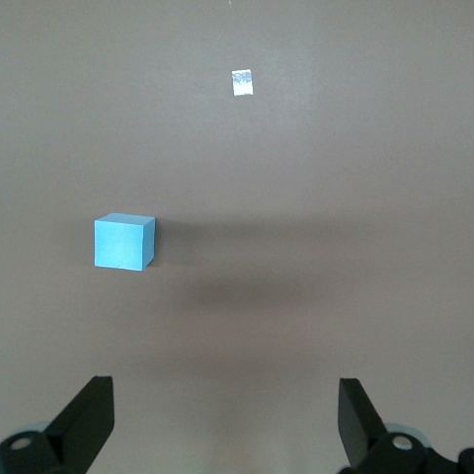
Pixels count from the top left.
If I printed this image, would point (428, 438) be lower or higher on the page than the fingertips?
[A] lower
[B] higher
A
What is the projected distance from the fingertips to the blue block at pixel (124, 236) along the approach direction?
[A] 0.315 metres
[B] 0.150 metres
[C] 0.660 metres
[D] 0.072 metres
A
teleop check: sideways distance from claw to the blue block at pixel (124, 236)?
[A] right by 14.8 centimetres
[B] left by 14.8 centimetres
B
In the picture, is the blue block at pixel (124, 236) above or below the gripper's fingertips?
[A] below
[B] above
B
